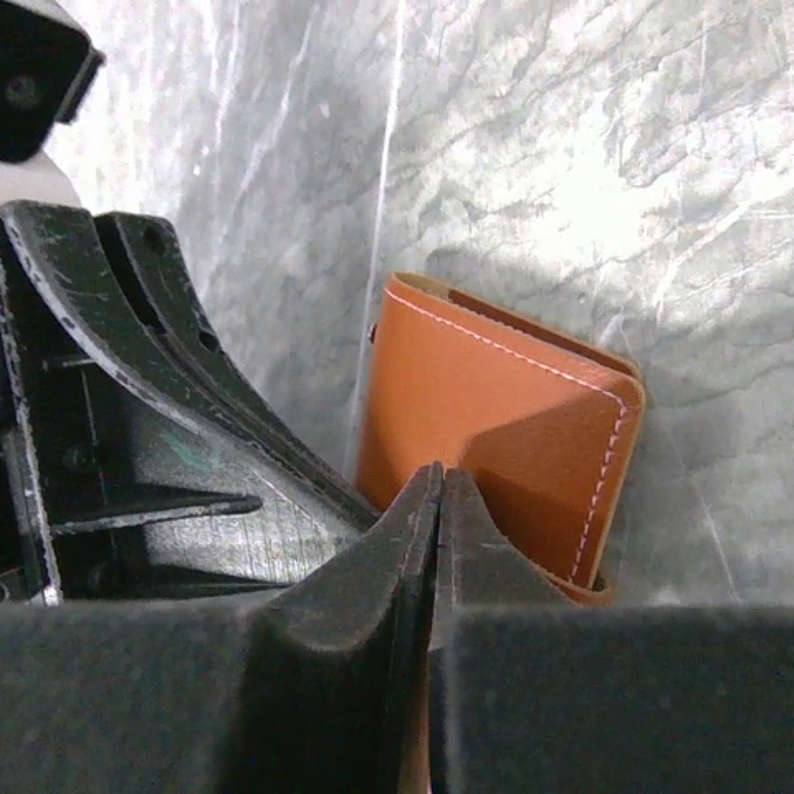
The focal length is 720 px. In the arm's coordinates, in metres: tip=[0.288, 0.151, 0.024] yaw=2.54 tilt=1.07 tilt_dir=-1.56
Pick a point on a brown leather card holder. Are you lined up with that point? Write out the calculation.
Brown leather card holder: pixel (503, 401)
Spot straight below the gripper: (519, 470)
Gap right in the image ≈ 0.010 m (measured in the arm's xy plane; from this camera angle, the point appears left of the landing spot)
Gap up in the image ≈ 0.018 m
Image right, in the arm's axes = (cos(yaw), sin(yaw)) = (cos(2.54), sin(2.54)) = (-0.824, 0.566)
Image up, in the arm's axes = (-sin(yaw), cos(yaw)) = (-0.566, -0.824)
Move = gap right * image right + gap up * image up = 0.010 * (-0.824, 0.566) + 0.018 * (-0.566, -0.824) = (-0.018, -0.009) m
Goal = tip + move = (0.288, 0.151) + (-0.018, -0.009) = (0.270, 0.142) m
Length of the move = sqrt((-0.018)^2 + (-0.009)^2) = 0.02012 m
Lined up (within 0.02 m)? 0.02012 >= 0.02, so no
